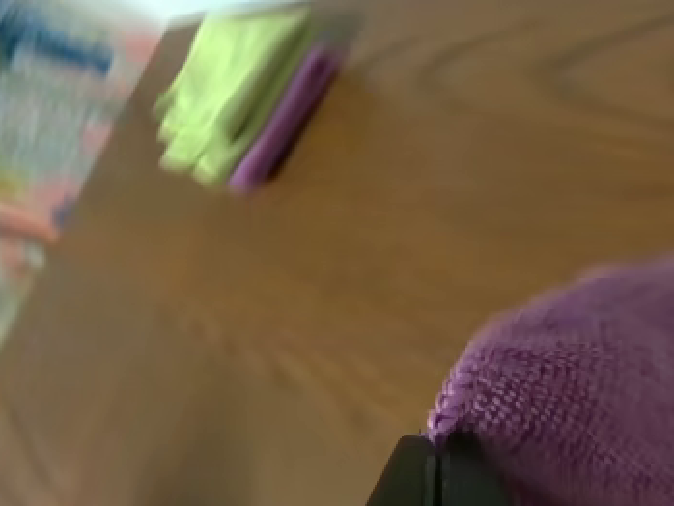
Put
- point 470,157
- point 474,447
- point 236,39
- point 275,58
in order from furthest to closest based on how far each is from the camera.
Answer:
1. point 236,39
2. point 275,58
3. point 470,157
4. point 474,447

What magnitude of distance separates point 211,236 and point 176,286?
5.8cm

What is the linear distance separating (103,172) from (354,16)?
0.459 metres

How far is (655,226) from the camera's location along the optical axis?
0.931 ft

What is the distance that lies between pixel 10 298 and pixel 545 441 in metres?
1.105

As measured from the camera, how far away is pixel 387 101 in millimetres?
482

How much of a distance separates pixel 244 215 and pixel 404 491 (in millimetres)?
510

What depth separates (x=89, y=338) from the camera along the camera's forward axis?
0.706m

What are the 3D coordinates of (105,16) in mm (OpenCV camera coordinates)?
(-336, -349, 978)

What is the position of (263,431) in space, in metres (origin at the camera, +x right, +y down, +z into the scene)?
(-0.048, 0.122, 0.438)

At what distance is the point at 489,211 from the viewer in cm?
36.5

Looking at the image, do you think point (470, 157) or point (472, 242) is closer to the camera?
point (472, 242)

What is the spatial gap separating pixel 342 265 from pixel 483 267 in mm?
122

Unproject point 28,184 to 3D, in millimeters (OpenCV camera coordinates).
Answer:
(-464, -105, 1029)

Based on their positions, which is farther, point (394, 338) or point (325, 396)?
point (325, 396)

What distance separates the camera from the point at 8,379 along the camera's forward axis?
0.831 m

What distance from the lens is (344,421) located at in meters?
0.387

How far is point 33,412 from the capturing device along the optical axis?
73.2cm

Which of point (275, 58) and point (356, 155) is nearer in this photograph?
point (356, 155)

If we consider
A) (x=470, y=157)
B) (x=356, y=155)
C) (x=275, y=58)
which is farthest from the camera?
(x=275, y=58)

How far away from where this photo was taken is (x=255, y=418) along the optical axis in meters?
0.450

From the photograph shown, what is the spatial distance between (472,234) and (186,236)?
0.350 metres

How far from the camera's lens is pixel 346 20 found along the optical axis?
57.6 cm
